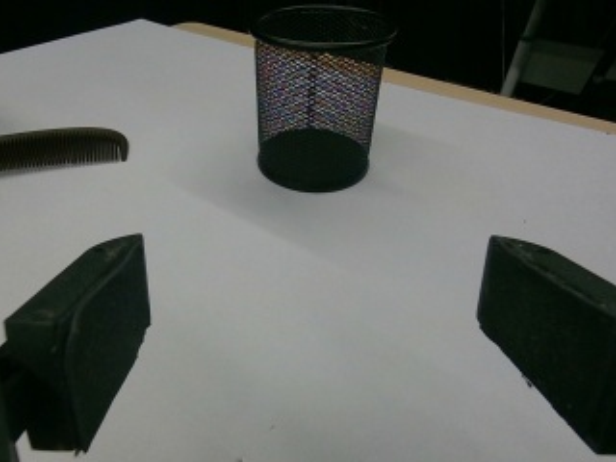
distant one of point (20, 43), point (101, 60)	Point (20, 43).
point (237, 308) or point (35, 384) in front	Point (35, 384).
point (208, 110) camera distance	14.9 inches.
